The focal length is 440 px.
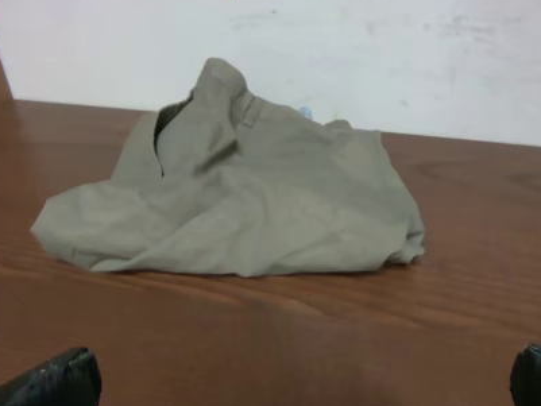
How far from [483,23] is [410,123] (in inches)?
5.90

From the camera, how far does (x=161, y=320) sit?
321 millimetres

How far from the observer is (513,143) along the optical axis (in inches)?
22.55

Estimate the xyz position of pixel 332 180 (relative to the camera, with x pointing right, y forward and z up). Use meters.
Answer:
(0.056, 0.390, 0.020)

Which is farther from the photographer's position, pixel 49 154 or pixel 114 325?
pixel 49 154

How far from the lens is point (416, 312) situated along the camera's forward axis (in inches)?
12.62

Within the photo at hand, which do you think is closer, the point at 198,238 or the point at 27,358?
the point at 27,358

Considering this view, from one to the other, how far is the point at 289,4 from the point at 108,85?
0.293m

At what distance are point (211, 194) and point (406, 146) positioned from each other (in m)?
0.310

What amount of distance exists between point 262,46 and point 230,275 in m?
0.348

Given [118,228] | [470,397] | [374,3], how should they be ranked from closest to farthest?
[470,397] < [118,228] < [374,3]

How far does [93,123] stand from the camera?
2.067 ft

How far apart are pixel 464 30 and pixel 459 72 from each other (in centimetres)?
5.1

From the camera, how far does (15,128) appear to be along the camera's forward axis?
61.6cm

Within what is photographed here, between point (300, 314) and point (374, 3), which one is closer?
point (300, 314)

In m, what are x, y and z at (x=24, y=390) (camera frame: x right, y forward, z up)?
(-0.040, 0.075, -0.031)

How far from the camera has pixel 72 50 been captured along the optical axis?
0.648 m

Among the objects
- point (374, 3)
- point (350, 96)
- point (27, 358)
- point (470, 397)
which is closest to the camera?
point (470, 397)

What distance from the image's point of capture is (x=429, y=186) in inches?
18.85

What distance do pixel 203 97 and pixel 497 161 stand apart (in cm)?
36.5

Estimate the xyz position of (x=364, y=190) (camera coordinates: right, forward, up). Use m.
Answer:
(0.085, 0.388, 0.011)

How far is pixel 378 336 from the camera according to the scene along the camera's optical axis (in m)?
0.303

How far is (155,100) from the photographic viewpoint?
66.1 cm
